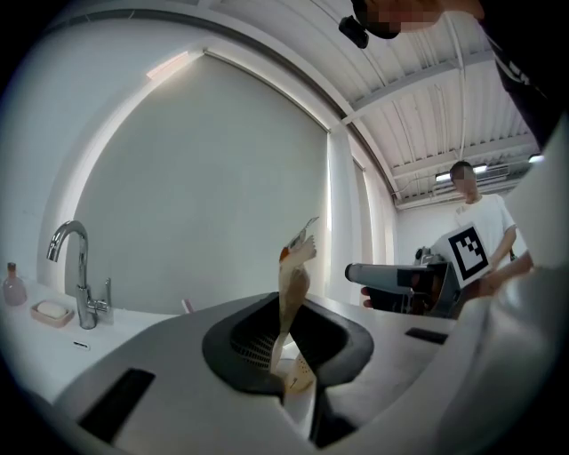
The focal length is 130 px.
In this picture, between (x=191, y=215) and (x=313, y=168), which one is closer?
(x=191, y=215)

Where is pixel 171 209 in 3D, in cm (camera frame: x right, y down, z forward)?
(-49.0, -7.7, 47.5)

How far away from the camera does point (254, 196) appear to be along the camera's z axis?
0.753 meters

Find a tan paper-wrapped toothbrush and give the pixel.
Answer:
(292,283)

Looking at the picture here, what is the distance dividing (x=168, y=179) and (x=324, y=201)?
115.7 centimetres

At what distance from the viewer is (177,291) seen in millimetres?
451

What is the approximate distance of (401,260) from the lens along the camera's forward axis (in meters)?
2.963

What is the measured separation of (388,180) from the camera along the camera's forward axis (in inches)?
99.77

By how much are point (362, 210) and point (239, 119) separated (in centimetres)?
182.3

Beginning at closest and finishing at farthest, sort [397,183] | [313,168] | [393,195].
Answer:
[313,168], [397,183], [393,195]

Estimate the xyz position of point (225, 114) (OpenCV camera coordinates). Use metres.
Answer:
(-0.380, -0.726, 0.667)

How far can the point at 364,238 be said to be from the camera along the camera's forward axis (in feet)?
5.495

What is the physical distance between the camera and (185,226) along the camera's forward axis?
510 mm

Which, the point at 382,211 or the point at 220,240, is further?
the point at 382,211

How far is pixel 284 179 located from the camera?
0.915 m

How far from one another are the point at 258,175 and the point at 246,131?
32.4 cm

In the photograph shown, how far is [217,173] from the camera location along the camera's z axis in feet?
2.051

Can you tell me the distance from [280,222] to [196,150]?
0.628m
